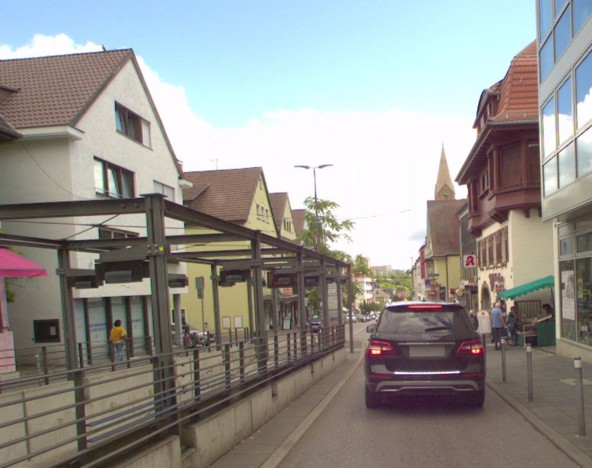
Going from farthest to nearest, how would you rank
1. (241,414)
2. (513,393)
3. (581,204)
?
(581,204) → (513,393) → (241,414)

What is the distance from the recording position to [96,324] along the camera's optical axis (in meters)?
21.2

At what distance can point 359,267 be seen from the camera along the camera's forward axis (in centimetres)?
2225

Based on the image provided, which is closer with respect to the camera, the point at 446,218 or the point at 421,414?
the point at 421,414

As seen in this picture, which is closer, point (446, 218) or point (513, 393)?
point (513, 393)

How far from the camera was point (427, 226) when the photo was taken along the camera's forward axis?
6146 cm

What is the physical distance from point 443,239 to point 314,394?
164 ft

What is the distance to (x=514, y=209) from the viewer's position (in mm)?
19956

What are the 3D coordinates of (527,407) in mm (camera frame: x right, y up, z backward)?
(3511, -2568, -6836)

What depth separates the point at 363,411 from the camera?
7473 millimetres

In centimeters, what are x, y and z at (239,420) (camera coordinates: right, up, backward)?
(-63, -217, -591)

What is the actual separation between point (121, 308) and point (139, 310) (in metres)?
1.42

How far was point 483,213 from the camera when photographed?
26117 mm

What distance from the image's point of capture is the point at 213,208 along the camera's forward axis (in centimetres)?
4187

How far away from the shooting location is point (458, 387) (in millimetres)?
6847

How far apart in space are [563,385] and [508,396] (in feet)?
4.66

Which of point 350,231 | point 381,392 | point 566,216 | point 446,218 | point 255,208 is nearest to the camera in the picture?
point 381,392

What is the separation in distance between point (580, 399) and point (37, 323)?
748 inches

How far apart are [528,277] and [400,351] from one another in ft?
48.6

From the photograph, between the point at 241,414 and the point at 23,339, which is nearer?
the point at 241,414

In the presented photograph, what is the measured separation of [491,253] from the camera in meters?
24.3

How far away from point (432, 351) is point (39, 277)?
13.2 metres

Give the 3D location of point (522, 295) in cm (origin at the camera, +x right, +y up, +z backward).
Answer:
(958, -247, -1958)
